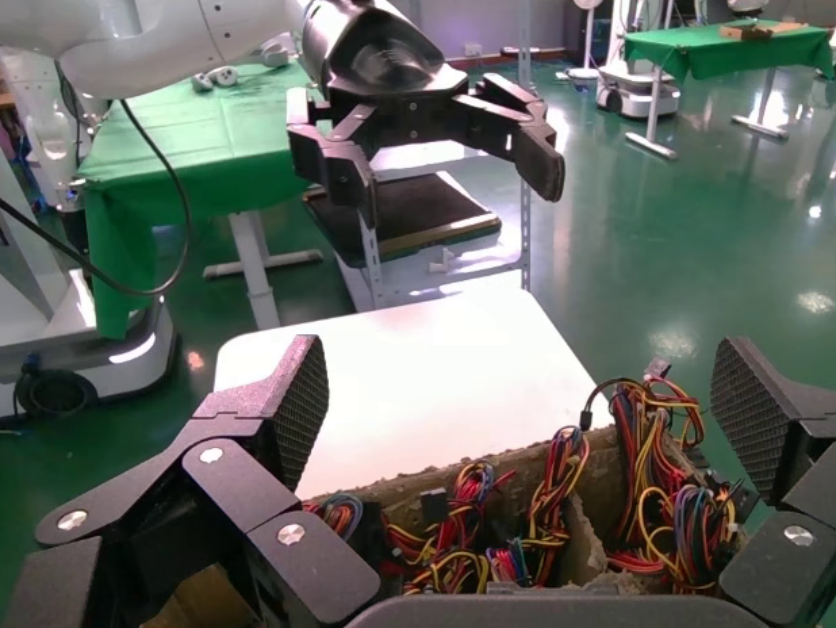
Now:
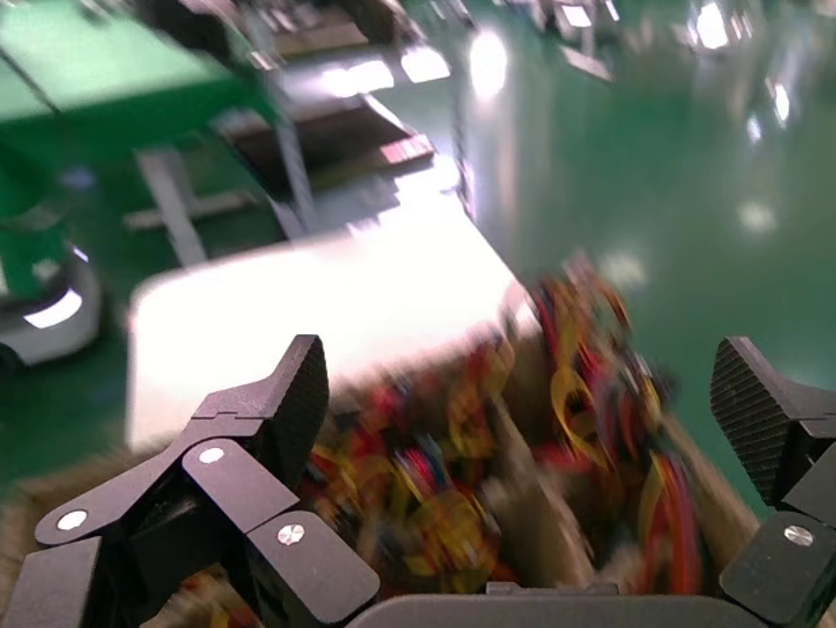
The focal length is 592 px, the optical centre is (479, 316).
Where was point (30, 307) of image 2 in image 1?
[113, 347]
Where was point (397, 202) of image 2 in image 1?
[462, 274]
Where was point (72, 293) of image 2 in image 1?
[152, 335]
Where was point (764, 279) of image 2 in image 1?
[824, 367]
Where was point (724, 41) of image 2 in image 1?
[784, 121]
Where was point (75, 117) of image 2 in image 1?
[179, 176]
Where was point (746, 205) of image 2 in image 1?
[804, 289]
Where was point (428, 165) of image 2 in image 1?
[494, 239]
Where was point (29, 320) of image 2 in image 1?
[111, 358]
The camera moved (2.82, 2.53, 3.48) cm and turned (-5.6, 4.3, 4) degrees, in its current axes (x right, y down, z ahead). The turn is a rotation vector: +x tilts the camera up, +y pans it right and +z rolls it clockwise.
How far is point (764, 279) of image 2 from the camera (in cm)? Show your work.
Match in image 1: (824, 367)
Lens distortion: small
Corrected for the turn = (824, 367) rotated by (5.6, -4.3, -4) degrees = (767, 287)
Disparity in y = 287 - 279 = 8 px, too small to triangulate
Depth by eye ≈ 203.9 cm
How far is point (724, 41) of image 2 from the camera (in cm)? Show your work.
Match in image 1: (784, 121)
Lens distortion: small
Corrected for the turn = (784, 121) rotated by (5.6, -4.3, -4) degrees = (724, 43)
Disparity in y = 43 - 41 = 2 px, too small to triangulate
Depth by eye ≈ 416.3 cm
